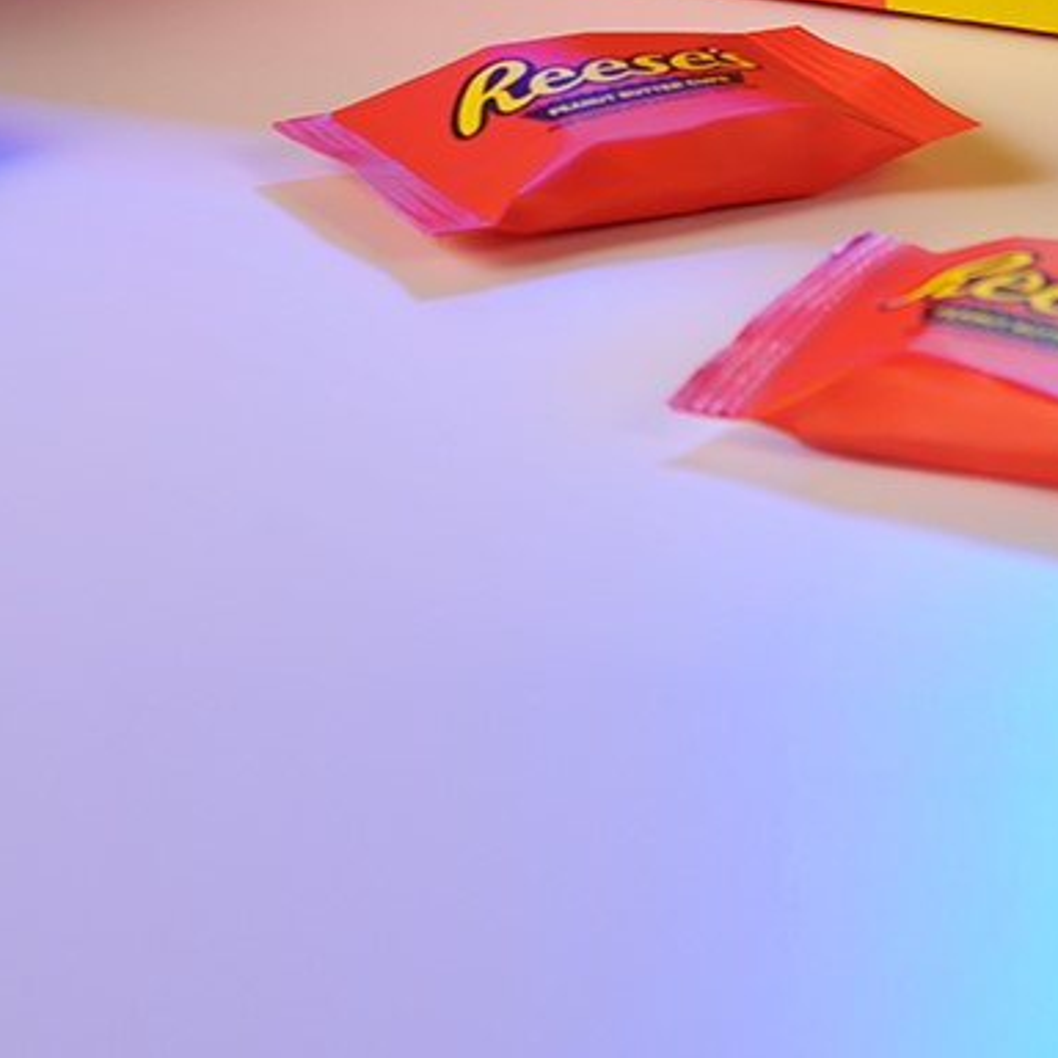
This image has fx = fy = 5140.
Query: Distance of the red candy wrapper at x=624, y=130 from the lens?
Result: 69.1 cm
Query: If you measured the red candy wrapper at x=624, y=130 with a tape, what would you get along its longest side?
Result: 9.5 cm
